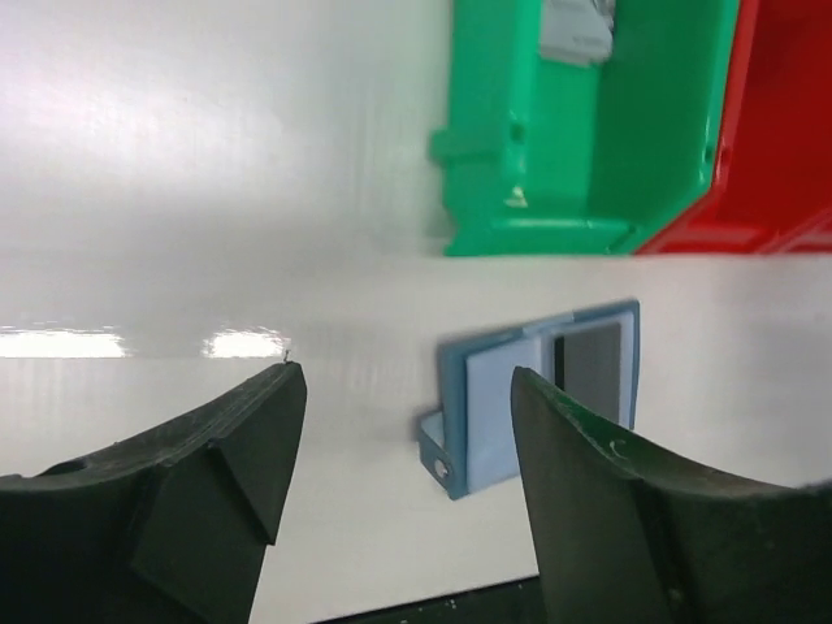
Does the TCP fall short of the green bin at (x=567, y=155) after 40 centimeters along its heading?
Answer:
No.
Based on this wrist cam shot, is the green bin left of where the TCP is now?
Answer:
No.
